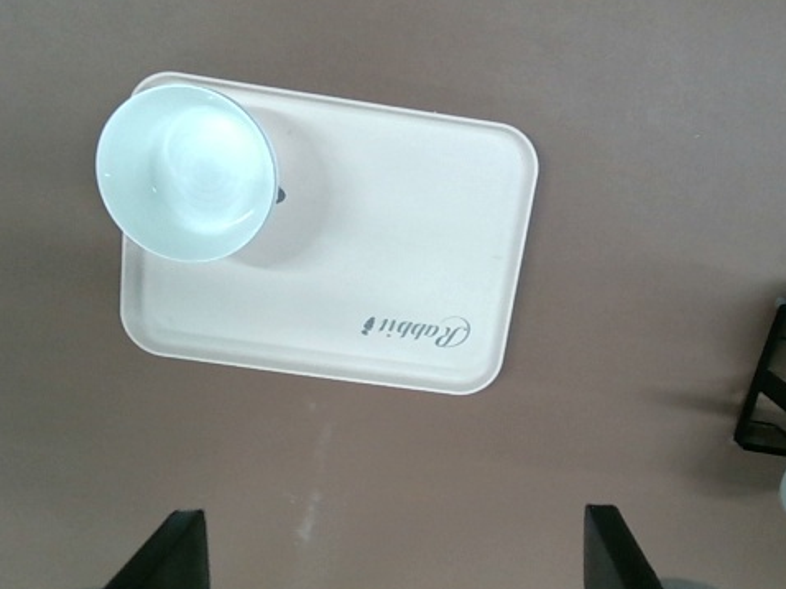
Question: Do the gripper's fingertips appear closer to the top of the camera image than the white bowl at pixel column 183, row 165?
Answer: No.

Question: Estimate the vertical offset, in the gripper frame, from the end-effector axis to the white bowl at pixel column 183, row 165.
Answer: Shift 11.8 cm up.

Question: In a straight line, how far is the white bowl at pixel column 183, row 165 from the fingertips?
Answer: 38.0 cm in a straight line.

